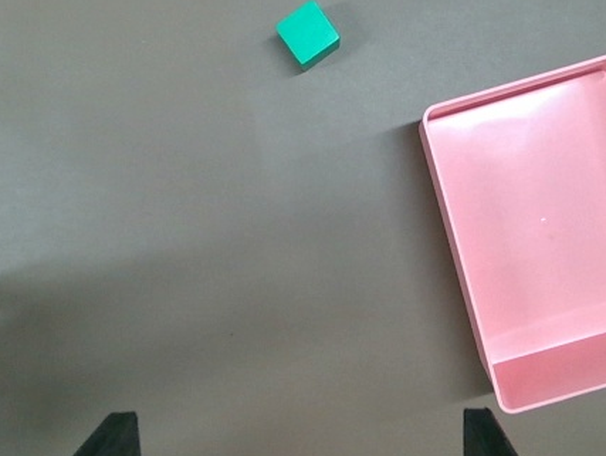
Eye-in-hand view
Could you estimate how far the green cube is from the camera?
Close to 56.4cm.

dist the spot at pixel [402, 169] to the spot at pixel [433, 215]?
Around 6.4cm, point to point.

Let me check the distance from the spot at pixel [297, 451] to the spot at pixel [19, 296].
That's roughly 38.2cm.

